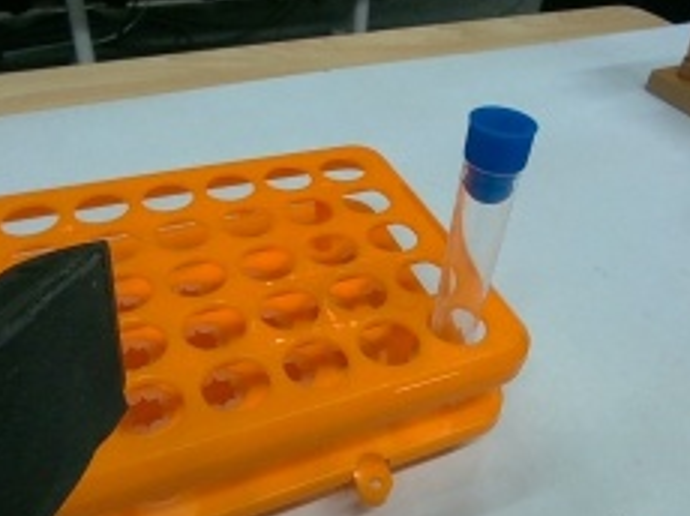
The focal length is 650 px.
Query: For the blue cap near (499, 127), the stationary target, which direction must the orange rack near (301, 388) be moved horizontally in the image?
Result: right
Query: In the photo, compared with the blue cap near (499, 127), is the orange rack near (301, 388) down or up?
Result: down
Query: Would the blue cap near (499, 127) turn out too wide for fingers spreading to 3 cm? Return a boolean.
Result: false
